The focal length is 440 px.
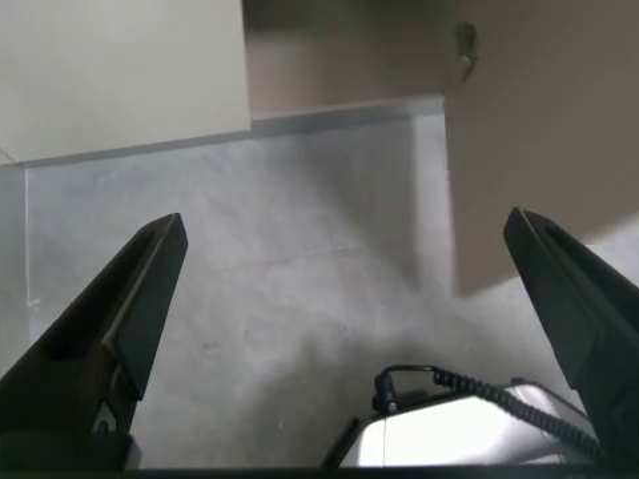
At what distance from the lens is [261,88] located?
0.686 m

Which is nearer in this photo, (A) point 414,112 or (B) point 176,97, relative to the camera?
(B) point 176,97

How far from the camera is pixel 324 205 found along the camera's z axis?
822 mm

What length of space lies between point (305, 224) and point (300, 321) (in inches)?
7.03

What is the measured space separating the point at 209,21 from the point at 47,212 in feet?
1.556

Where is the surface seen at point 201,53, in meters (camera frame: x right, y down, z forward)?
(-0.144, -0.227, 0.530)

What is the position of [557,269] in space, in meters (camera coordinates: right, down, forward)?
(0.058, 0.007, 0.106)

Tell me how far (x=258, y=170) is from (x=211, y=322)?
0.289 metres

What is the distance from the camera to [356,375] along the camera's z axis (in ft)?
2.487

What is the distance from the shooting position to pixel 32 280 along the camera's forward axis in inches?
28.45

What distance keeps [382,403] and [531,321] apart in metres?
0.429

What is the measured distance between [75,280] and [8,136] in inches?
10.06

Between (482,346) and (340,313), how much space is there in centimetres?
27.5

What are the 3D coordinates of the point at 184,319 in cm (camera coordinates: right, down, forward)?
(-23.3, 13.9, 74.6)

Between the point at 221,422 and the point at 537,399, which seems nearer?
the point at 537,399

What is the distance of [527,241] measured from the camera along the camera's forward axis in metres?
0.121

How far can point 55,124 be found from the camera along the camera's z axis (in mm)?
587

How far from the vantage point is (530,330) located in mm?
827

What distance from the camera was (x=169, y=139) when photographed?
0.678m

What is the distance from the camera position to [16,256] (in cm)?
69.1

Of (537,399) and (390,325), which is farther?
(390,325)
